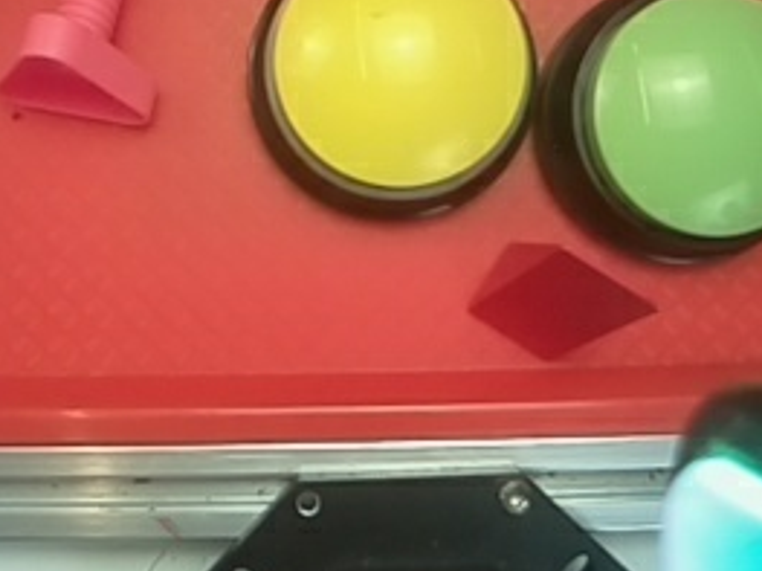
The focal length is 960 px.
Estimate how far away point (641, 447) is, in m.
0.287
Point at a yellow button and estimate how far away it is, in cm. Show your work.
Position in the image: (395, 59)
Edge pixels: (268, 63), (531, 63)
Apparent span = 531 - 268 = 263 px
Real span ≈ 7.7 cm
Depth = focal length × real span / apparent span = 960 × 7.7 / 263 = 28.1 cm
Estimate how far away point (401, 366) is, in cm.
29.2
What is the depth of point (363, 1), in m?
0.273
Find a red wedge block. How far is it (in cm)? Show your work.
Position in the image: (560, 299)
Edge pixels: (531, 355), (588, 264)
Apparent span = √((588 - 531)² + (355 - 264)²) = 107 px
Real span ≈ 3.3 cm
Depth = focal length × real span / apparent span = 960 × 3.3 / 107 = 29.6 cm
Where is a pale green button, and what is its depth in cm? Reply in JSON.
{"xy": [705, 111], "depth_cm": 26.7}
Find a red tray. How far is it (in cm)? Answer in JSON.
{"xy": [21, 334], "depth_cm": 29.0}
